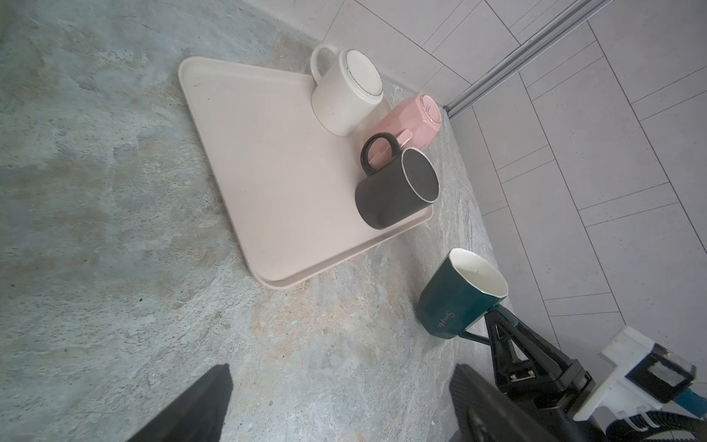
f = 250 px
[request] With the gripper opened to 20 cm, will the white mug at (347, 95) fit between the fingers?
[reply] Yes.
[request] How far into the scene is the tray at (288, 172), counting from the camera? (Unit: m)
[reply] About 0.323 m.
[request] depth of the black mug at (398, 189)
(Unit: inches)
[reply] It's 12.7 in away.
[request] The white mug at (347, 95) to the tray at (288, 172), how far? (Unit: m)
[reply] The distance is about 0.131 m.
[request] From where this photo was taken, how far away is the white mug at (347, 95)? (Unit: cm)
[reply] I'd estimate 34.1 cm.
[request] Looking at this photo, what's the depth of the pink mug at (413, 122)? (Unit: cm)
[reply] It's 36.5 cm away.
